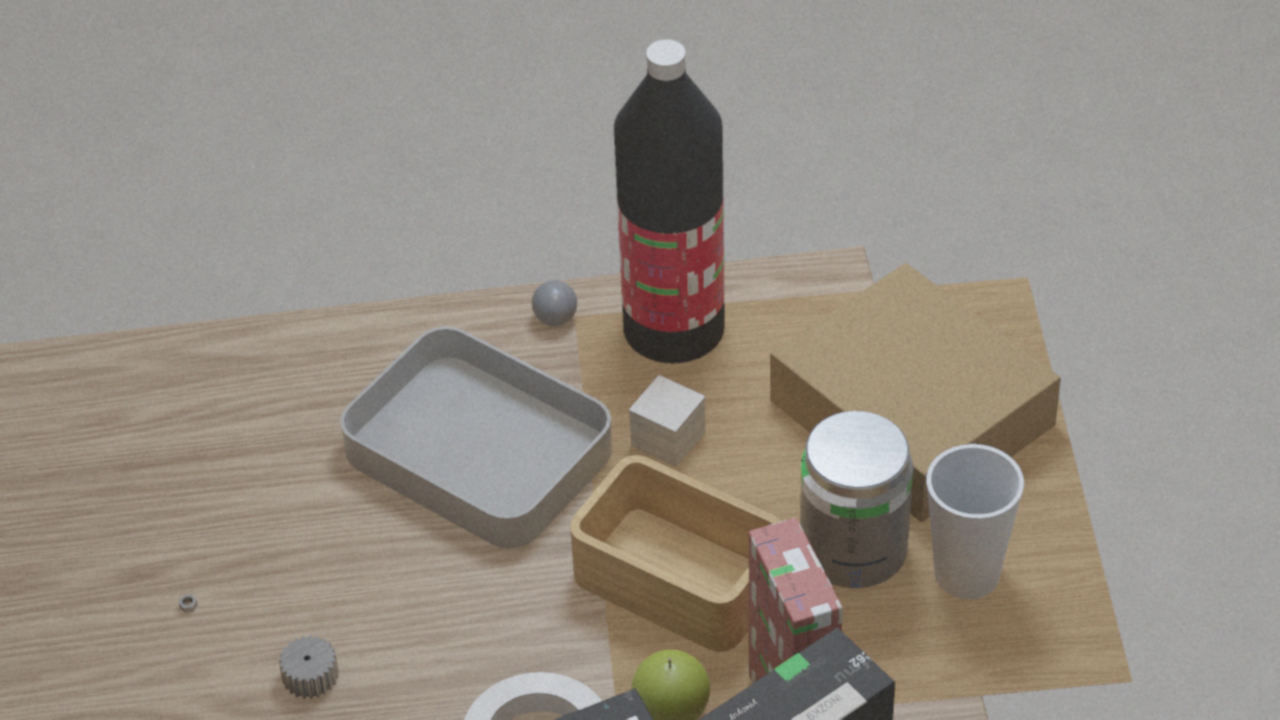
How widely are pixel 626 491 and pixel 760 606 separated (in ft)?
0.750

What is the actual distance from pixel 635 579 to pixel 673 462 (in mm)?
162

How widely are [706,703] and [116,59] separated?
193.5 cm

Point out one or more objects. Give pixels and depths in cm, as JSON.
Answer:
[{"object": "ball", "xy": [554, 303], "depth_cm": 246.3}, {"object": "jar", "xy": [857, 498], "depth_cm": 220.4}]

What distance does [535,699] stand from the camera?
220.3cm

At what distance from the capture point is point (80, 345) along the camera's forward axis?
2492 mm

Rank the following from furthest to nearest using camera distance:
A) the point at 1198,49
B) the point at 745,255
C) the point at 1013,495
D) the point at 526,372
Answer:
the point at 1198,49
the point at 745,255
the point at 526,372
the point at 1013,495

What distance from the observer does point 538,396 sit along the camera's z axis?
2426mm

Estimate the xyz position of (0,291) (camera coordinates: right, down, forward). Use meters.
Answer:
(-0.786, -0.084, 3.552)

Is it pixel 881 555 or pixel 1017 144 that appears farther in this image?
pixel 1017 144

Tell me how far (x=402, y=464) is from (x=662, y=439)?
21.3 centimetres

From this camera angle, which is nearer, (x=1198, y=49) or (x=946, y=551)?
(x=946, y=551)

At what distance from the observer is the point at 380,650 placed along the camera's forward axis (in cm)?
225.9

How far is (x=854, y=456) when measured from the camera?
7.272 feet

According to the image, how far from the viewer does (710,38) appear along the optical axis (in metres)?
3.836

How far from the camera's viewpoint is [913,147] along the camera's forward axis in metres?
3.680

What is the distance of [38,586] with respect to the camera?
7.586 ft

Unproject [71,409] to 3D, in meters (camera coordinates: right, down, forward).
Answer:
(-0.481, 0.042, 2.442)
